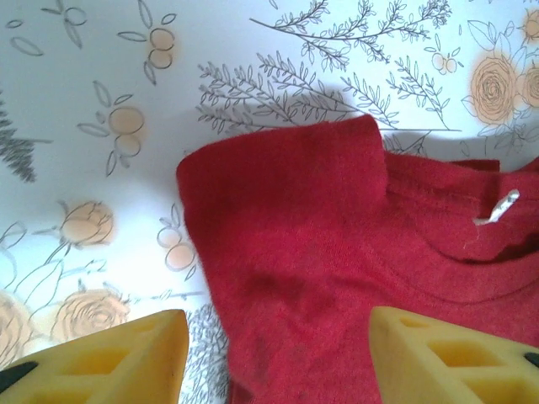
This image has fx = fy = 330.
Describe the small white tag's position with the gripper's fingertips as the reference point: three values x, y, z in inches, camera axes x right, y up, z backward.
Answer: (4.7, 1.3, -3.1)
